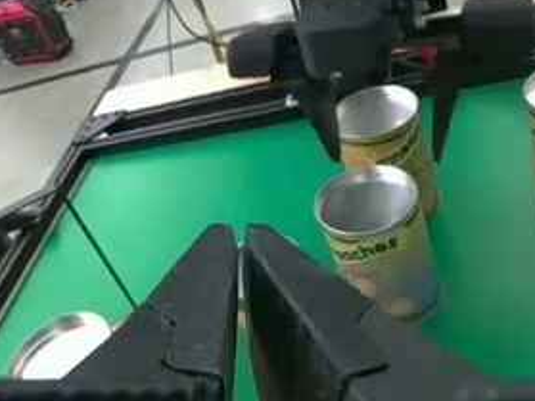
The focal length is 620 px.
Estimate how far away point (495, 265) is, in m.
0.444
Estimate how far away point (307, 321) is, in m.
0.070
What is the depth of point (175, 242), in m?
0.608
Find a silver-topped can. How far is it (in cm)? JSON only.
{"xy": [378, 110], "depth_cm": 47.7}
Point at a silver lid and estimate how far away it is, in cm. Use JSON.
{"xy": [365, 202], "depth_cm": 41.6}
